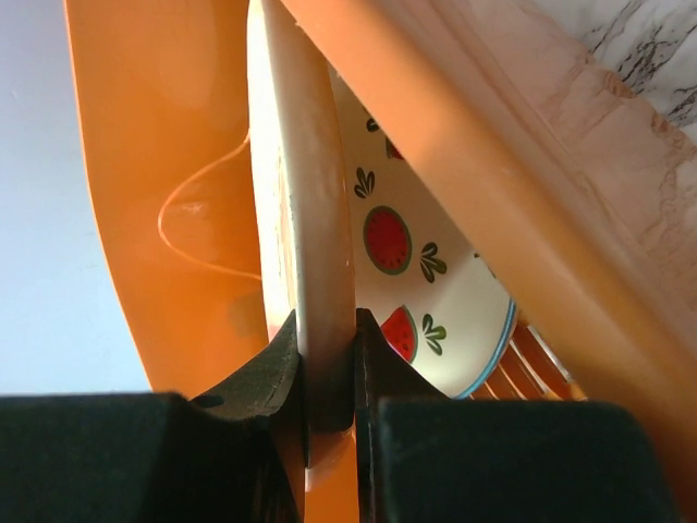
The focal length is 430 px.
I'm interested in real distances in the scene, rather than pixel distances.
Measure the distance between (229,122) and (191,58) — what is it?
0.179 feet

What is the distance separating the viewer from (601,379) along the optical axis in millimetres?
67

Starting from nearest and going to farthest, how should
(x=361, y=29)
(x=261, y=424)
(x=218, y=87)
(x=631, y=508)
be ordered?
(x=631, y=508) < (x=261, y=424) < (x=361, y=29) < (x=218, y=87)

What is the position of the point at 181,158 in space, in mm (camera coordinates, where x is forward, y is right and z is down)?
(295, -118, -73)

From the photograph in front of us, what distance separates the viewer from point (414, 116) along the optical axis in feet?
0.253

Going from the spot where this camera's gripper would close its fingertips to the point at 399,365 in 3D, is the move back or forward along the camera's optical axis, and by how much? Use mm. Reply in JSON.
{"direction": "back", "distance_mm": 55}

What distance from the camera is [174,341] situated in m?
0.290

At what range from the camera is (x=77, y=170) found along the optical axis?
1.104ft

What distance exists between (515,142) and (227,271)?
286 mm

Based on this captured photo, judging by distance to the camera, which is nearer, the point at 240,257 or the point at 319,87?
the point at 319,87

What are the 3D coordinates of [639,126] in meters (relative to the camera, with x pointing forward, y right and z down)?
(0.158, 0.108, -0.051)

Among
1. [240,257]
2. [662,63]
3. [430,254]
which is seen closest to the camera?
[662,63]

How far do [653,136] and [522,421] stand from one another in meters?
0.168

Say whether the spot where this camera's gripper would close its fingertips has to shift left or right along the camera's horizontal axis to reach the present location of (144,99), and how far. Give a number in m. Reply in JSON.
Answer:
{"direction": "left", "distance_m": 0.116}

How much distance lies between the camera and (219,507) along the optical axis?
0.050 m

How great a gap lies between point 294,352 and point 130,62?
20.9 centimetres

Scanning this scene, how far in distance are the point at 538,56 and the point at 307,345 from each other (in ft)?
0.499

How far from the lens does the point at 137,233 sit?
0.304 meters

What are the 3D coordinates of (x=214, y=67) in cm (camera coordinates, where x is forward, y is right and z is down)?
(25.7, -8.3, -11.9)

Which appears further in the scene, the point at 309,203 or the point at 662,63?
the point at 662,63

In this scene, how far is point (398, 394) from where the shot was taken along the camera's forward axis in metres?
0.077

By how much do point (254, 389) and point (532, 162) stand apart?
6.4cm

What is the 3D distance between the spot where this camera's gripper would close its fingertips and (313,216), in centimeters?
6.0

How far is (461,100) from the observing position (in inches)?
2.85

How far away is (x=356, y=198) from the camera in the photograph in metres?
0.253

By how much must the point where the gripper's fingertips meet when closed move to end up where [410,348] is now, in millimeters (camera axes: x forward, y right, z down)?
(98, 40, 29)
